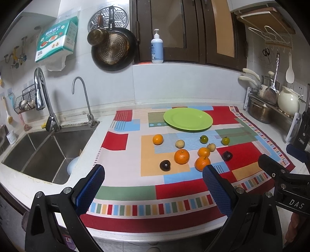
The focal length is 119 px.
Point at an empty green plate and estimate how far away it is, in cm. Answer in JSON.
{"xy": [188, 118], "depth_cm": 52.0}
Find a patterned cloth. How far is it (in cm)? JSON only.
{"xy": [124, 180], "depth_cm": 26.6}
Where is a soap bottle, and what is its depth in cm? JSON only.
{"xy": [157, 48], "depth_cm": 46.6}
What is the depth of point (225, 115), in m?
0.550
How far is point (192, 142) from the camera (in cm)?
38.6
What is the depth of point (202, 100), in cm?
61.4
